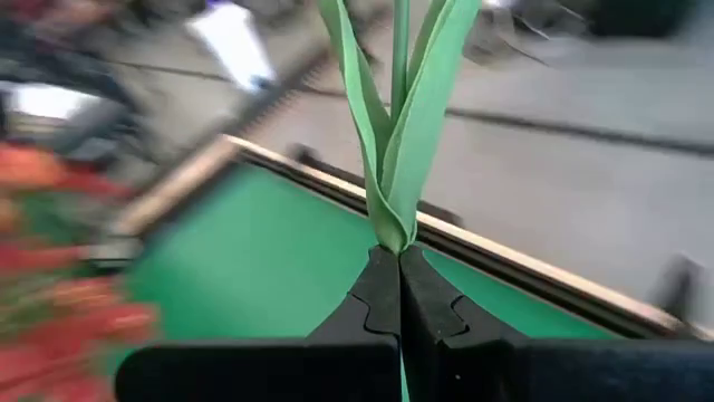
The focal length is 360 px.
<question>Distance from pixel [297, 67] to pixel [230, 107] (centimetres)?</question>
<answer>80.0cm</answer>
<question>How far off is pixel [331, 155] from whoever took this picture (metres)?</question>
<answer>2.382m</answer>
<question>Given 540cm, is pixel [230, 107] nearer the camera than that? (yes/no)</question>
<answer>yes</answer>
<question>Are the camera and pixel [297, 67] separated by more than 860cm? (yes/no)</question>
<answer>no</answer>
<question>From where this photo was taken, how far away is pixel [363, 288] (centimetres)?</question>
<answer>7.8cm</answer>
